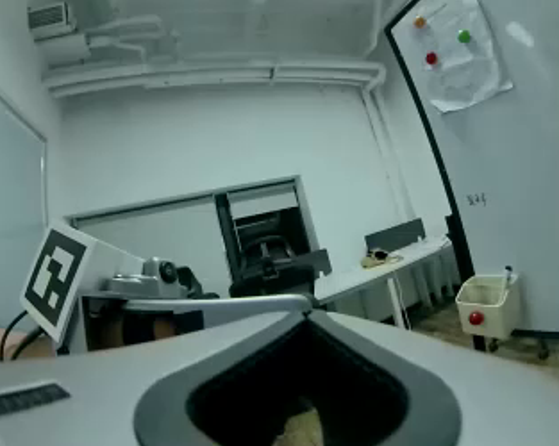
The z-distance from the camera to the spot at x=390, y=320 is 2.6 meters.
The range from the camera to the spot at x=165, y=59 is 2.1 meters.
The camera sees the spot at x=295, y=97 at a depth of 2.8 meters.
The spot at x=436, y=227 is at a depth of 2.7 meters.
